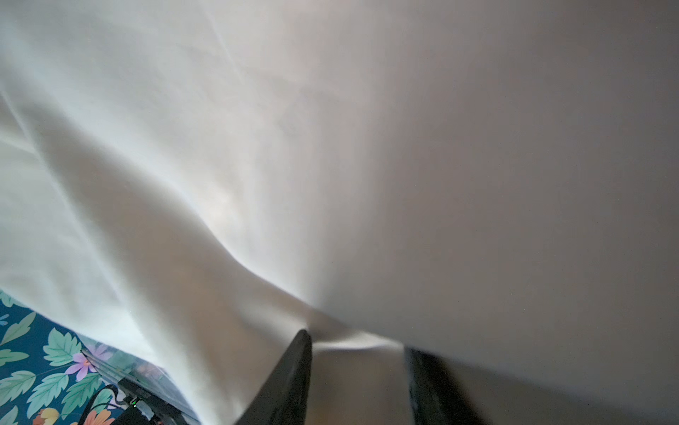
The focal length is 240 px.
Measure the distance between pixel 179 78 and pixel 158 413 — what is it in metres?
0.481

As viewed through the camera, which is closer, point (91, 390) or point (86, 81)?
point (86, 81)

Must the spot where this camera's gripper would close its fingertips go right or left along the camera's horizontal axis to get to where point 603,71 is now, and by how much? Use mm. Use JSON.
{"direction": "right", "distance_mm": 48}

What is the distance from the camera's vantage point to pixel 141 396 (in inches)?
14.66

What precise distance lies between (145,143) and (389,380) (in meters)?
0.118

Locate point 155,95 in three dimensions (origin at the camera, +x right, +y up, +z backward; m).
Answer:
(-0.063, 0.033, -0.075)

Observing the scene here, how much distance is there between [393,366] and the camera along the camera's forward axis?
79 mm

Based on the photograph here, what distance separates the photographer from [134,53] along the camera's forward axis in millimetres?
72

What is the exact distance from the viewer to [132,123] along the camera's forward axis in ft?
0.268

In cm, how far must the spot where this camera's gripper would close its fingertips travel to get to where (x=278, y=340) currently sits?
3.5

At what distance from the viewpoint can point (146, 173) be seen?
0.289 ft

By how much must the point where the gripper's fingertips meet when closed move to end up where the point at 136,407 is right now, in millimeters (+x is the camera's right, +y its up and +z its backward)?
(-334, -238, -269)

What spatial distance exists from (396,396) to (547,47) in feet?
0.306

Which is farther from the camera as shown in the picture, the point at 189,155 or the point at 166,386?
the point at 166,386

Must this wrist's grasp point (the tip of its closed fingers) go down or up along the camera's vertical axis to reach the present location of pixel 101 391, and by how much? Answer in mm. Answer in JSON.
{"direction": "down", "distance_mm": 274}

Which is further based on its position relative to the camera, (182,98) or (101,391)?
(101,391)

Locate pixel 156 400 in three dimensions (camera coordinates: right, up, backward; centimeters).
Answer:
(-29.5, -27.0, -35.2)

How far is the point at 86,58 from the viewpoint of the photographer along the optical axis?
0.255 feet

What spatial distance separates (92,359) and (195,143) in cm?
74.3

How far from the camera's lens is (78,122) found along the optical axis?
8.8cm

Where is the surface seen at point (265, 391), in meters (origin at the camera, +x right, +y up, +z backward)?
(-0.024, -0.047, -0.064)

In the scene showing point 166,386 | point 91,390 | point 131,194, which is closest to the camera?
point 131,194

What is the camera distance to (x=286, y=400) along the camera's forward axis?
6.7 centimetres

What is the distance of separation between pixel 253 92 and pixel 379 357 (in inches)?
3.65

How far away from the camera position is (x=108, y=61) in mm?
76

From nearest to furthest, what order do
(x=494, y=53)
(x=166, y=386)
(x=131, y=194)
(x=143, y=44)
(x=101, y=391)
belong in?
(x=494, y=53)
(x=143, y=44)
(x=131, y=194)
(x=166, y=386)
(x=101, y=391)
